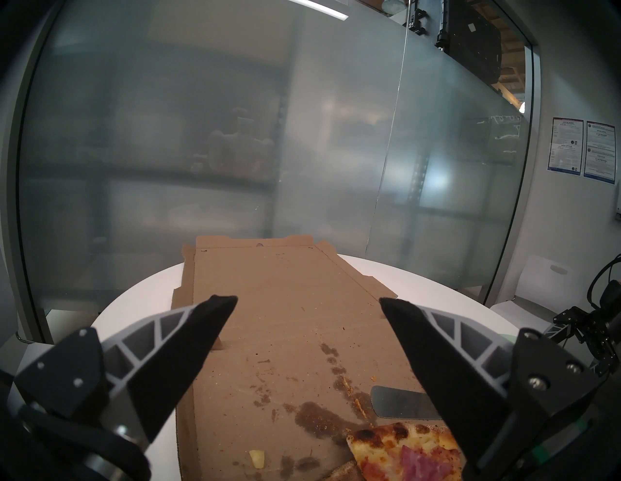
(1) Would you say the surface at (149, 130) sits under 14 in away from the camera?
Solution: no
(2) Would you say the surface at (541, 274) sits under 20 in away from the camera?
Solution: no
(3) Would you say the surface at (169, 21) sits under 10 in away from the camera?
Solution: no
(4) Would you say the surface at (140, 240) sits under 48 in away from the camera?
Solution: yes
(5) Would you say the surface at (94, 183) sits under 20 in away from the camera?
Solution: no
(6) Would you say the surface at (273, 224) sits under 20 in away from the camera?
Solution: no
